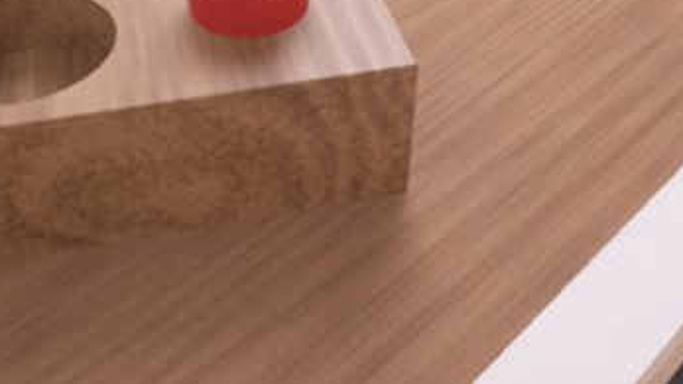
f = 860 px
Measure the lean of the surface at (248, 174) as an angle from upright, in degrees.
0 degrees
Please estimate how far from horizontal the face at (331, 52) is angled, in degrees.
0 degrees
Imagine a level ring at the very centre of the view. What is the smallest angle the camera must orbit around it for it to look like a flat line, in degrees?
46 degrees
